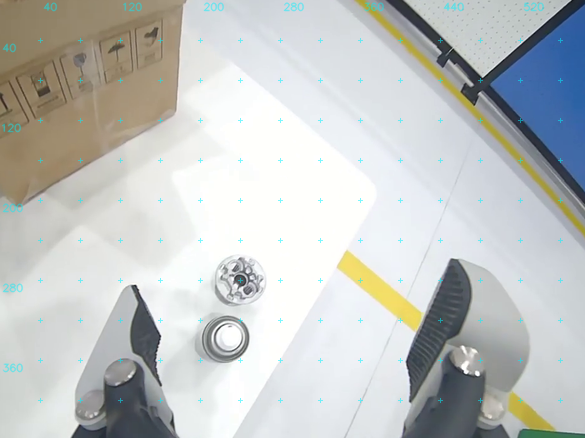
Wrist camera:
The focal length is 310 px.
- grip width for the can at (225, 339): 45 millimetres
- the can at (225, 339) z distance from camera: 278 millimetres
